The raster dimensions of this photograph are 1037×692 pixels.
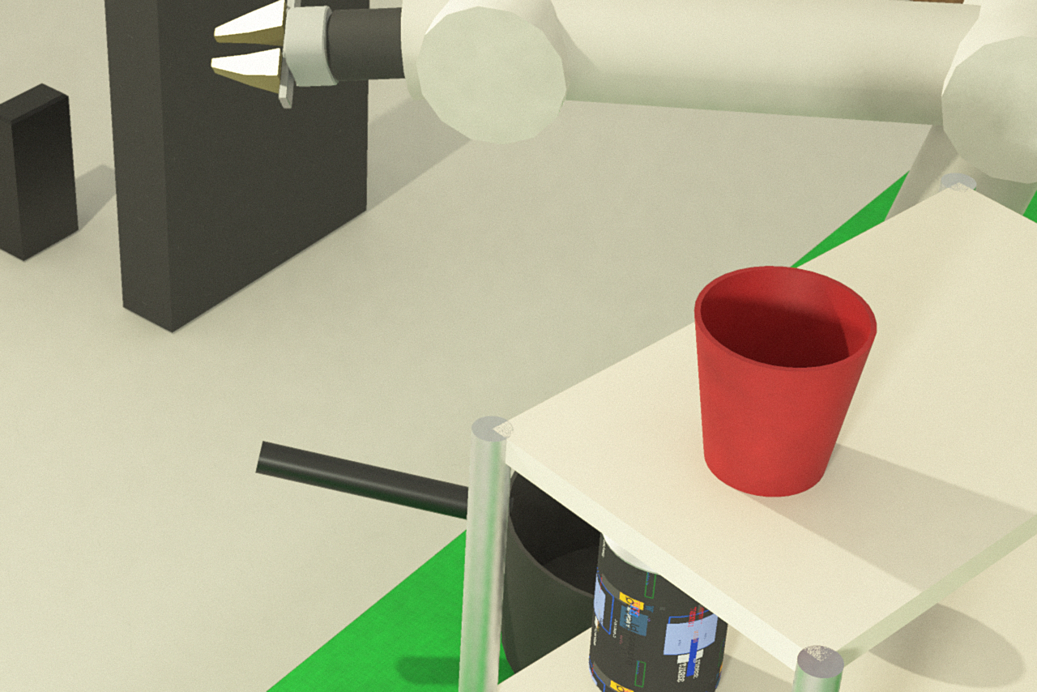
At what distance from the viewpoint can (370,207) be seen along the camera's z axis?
318.4 centimetres

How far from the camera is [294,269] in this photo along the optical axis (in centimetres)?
305.1

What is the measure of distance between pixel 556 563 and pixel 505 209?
1.578m

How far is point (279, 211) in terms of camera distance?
9.849 feet

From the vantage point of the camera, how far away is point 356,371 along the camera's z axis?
9.432ft

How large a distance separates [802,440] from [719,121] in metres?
2.366

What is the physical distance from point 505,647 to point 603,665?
33.0 cm

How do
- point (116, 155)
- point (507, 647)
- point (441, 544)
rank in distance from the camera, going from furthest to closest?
point (116, 155)
point (441, 544)
point (507, 647)

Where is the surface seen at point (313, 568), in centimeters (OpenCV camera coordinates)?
(-22.9, 24.9, 257.3)

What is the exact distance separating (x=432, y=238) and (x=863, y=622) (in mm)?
2112

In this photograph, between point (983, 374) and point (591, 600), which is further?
point (591, 600)

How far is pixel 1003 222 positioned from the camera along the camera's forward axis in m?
1.336

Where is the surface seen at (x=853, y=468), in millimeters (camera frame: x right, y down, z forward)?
(166, 61, 1143)

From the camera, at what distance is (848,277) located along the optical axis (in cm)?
128.1

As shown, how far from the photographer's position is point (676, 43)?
1527 millimetres

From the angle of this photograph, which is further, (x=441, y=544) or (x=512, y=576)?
(x=441, y=544)

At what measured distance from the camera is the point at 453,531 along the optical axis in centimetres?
263.7
